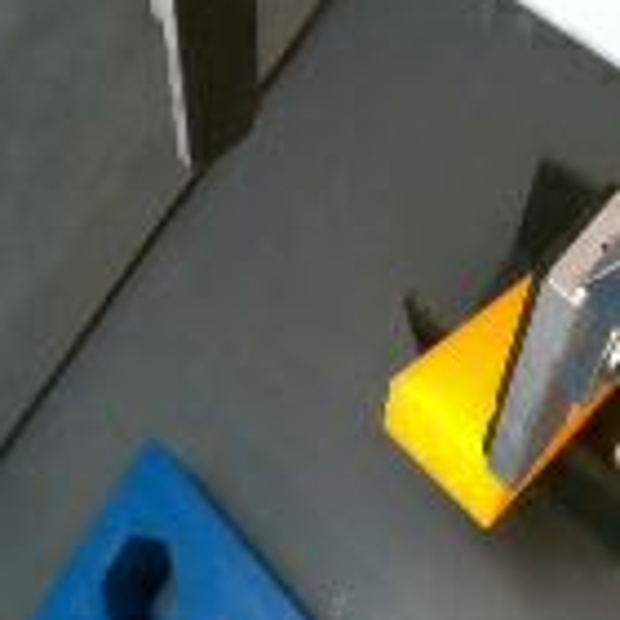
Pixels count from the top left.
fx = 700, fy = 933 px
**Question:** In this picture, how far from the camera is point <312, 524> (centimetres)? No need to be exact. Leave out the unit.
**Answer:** 37

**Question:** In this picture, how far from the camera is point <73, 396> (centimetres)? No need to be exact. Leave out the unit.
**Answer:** 46

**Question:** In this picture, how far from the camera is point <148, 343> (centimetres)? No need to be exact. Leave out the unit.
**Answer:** 46

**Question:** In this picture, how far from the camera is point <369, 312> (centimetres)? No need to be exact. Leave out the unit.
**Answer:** 41

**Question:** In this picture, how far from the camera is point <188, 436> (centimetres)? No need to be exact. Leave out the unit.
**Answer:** 42

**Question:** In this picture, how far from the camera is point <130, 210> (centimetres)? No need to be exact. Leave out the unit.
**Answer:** 47

